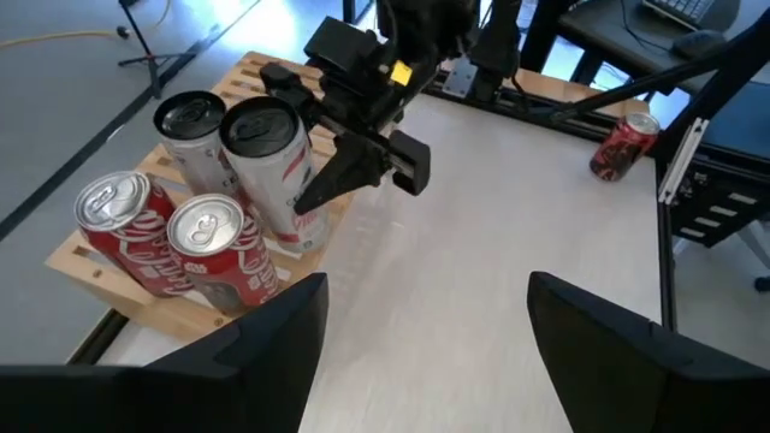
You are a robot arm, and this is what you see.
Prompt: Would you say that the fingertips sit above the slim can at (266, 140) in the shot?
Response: No.

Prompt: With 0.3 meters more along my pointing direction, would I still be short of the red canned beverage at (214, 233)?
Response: no

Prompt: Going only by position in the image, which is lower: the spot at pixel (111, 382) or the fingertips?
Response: In the image, the spot at pixel (111, 382) appears lower than the fingertips.

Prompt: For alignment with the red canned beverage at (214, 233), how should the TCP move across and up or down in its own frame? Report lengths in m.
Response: The in-plane displacement from the gripper axis to the red canned beverage at (214, 233) amounts to 0.136 meters left and 0.049 meters down.

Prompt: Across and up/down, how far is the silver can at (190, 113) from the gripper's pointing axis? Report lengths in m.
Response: In the gripper frame, pointing the fingers straight at the silver can at (190, 113) calls for a shift of 0.166 meters left and 0.031 meters up.

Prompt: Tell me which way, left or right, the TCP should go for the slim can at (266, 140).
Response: Aligning the TCP with the slim can at (266, 140) requires a shift to the left.

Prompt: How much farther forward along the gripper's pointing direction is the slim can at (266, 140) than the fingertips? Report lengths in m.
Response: Along the tool axis, the slim can at (266, 140) sits beyond the tool tip by 0.193 meters.

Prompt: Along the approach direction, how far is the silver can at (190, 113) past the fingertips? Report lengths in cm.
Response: In the pointing direction, the distance still to close between the jaws and the silver can at (190, 113) is 21.6 centimeters.

